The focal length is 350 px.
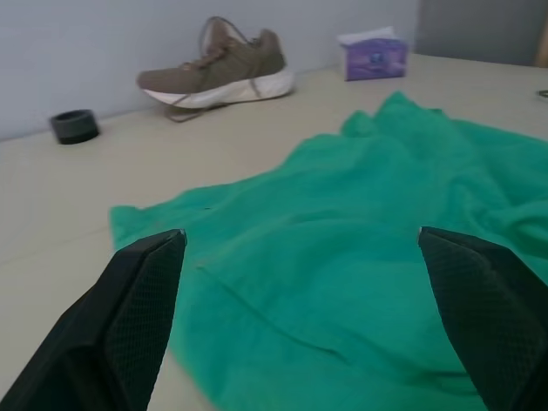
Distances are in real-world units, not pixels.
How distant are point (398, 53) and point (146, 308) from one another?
71.8 cm

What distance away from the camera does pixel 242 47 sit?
56.1 centimetres

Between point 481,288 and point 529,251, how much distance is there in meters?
0.16

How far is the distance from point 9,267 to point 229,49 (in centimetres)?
43.8

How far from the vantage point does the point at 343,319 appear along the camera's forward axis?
0.553 ft

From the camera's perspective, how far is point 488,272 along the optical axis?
7.1cm

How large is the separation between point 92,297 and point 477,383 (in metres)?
0.08

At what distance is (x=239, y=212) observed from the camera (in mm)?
265

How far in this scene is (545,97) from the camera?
0.50 meters

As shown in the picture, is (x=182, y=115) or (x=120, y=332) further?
(x=182, y=115)

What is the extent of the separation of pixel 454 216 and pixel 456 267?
160 mm

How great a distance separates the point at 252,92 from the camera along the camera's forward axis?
1.950ft

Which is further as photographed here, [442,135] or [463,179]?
[442,135]

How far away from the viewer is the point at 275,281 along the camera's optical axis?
0.19 metres

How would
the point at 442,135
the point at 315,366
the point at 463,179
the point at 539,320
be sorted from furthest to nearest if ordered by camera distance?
the point at 442,135, the point at 463,179, the point at 315,366, the point at 539,320

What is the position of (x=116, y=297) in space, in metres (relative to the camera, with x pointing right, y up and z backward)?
(-0.030, -0.017, -0.064)

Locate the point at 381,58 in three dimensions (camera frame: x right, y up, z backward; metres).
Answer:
(0.208, 0.285, -0.661)

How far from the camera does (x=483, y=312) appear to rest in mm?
72

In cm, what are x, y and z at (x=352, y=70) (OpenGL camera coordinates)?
(15.4, 26.5, -67.1)

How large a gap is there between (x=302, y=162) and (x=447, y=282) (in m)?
0.25

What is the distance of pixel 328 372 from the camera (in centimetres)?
15.6

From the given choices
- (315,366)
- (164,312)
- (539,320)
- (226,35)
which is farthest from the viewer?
(226,35)

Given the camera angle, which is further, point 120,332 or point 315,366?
point 315,366
